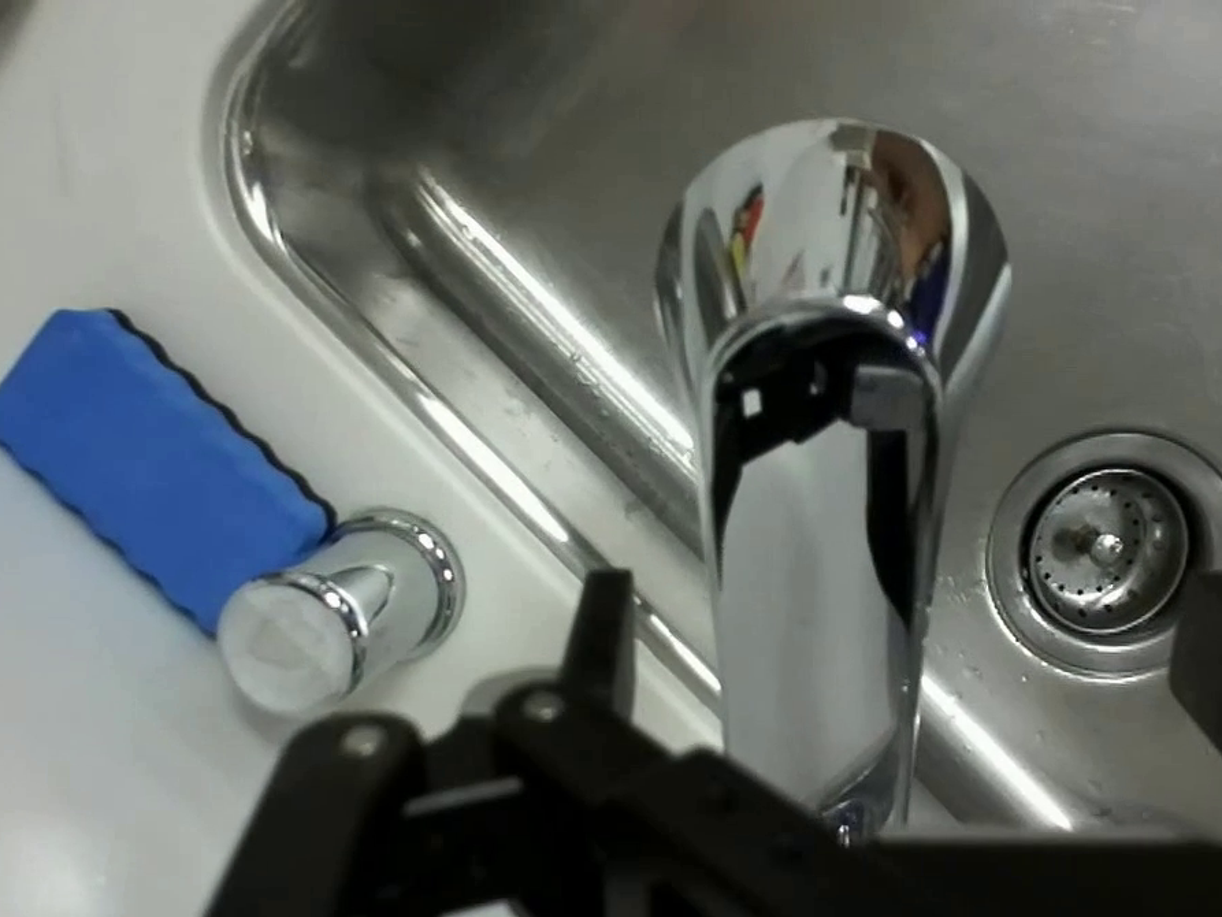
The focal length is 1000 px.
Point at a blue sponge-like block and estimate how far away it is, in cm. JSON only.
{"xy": [99, 415], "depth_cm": 33.2}
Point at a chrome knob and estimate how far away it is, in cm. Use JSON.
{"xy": [337, 617], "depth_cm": 28.4}
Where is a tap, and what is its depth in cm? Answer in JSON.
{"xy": [829, 255], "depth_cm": 14.8}
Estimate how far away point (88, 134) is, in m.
0.35
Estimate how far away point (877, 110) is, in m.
0.44
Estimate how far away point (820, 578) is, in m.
0.16
